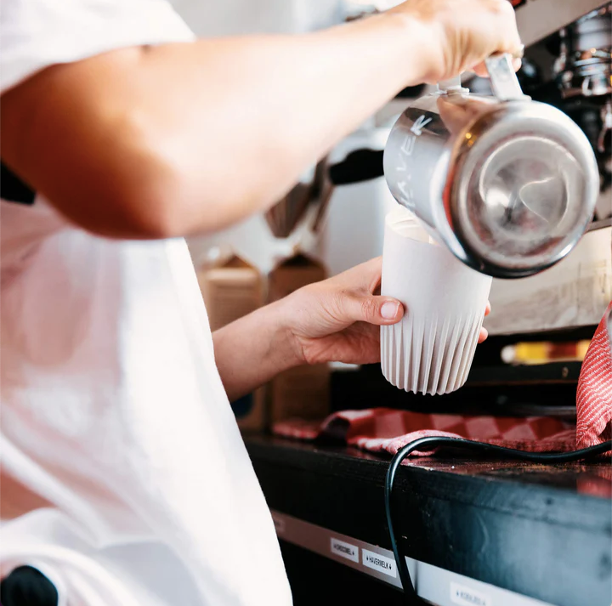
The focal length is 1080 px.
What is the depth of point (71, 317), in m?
0.705
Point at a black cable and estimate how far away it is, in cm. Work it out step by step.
Pixel: (465, 446)
Opposite edges: (388, 524), (611, 441)
Apparent size = sqrt((611 - 388)^2 + (524 - 441)^2) = 238 px
Physical size ≈ 16.1 cm
Depth = focal length * physical size / apparent size = 1080 * 16.1 / 238 = 73.1 cm
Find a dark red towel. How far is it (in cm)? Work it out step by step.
Pixel: (479, 428)
Opposite edges: (275, 433), (609, 400)
Apparent size = sqrt((609 - 275)^2 + (433 - 400)^2) = 336 px
Physical size ≈ 27.8 cm
Depth = focal length * physical size / apparent size = 1080 * 27.8 / 336 = 89.4 cm
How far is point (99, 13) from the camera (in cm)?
61.8
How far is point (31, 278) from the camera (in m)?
0.702
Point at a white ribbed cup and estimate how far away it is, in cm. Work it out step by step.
Pixel: (428, 311)
Opposite edges: (405, 209), (439, 393)
Apparent size = sqrt((439 - 405)^2 + (393 - 209)^2) = 187 px
Physical size ≈ 12.6 cm
Depth = focal length * physical size / apparent size = 1080 * 12.6 / 187 = 72.8 cm
